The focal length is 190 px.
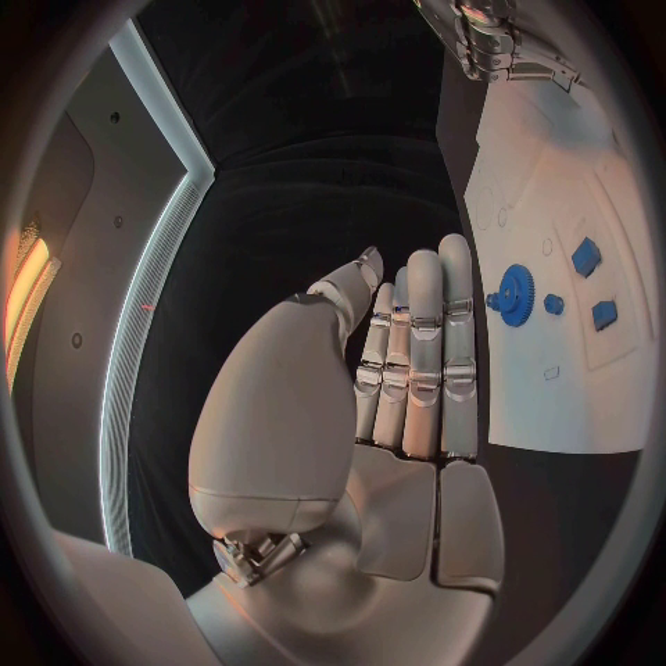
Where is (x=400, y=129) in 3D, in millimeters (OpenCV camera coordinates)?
(348, -879, 755)

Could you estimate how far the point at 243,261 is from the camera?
81.0 centimetres

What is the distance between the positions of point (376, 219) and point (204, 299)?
882 millimetres

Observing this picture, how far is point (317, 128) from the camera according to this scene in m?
0.91

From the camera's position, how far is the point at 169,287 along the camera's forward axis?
1.01 meters

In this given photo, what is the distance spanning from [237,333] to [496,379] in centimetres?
80.6

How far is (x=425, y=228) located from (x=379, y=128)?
627 millimetres

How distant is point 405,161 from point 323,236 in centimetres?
52.2

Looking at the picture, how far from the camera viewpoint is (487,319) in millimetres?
243

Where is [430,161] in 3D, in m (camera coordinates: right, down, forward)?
(0.458, -0.661, 0.696)

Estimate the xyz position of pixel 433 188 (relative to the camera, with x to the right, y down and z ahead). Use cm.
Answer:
(42.0, -49.9, 65.5)

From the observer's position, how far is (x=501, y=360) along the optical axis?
0.20 m

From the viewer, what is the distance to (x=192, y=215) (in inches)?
47.70

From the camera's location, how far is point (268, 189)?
929 mm

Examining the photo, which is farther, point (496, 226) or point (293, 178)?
point (293, 178)

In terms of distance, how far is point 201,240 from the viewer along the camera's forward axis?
1018 millimetres

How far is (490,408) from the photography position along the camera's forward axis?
0.22m

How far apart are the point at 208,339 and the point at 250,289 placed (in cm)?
28.2

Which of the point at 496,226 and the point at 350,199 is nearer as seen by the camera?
the point at 496,226

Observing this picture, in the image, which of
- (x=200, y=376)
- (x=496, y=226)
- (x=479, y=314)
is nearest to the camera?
(x=496, y=226)

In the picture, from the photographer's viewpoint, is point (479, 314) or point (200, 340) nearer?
point (479, 314)

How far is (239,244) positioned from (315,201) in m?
0.43

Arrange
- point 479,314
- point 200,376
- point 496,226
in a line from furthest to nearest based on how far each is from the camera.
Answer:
point 200,376 > point 479,314 > point 496,226
